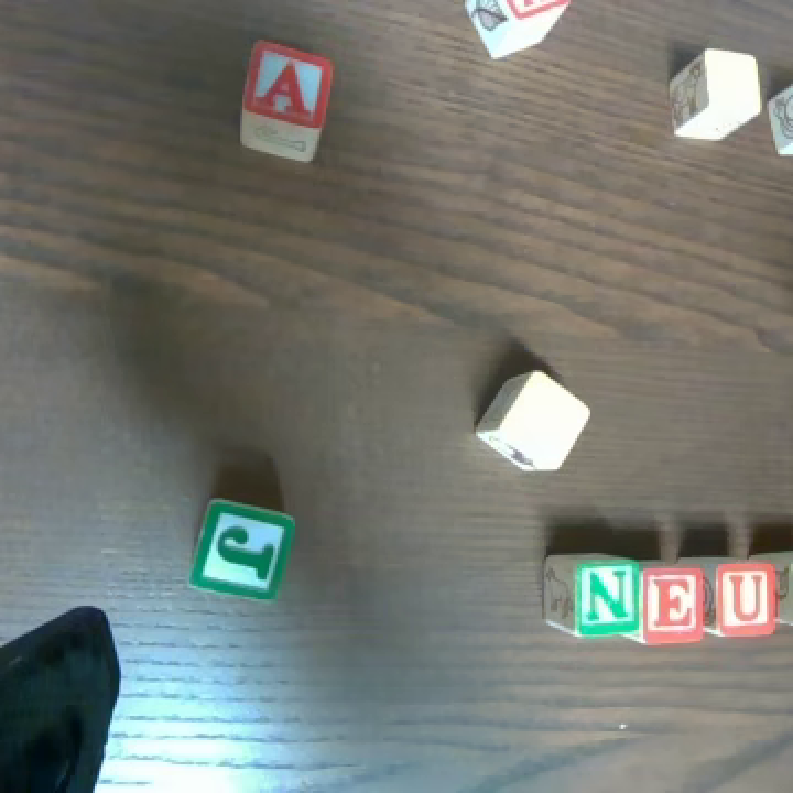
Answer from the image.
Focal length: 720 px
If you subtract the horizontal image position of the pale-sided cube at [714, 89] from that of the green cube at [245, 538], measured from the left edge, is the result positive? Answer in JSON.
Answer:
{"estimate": "no"}
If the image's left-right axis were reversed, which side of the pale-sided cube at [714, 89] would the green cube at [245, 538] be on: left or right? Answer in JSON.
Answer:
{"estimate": "right"}
